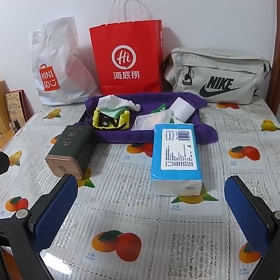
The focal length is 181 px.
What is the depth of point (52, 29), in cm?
46.7
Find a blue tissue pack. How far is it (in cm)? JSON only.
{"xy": [175, 157], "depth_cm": 32.8}
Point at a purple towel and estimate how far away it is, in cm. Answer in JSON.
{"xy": [118, 135], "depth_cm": 43.6}
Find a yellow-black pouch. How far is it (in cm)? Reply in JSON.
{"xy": [111, 121], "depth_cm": 49.5}
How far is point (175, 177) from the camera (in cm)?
29.3
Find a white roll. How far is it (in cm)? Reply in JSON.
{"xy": [184, 108], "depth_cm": 46.7}
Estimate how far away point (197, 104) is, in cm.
56.7
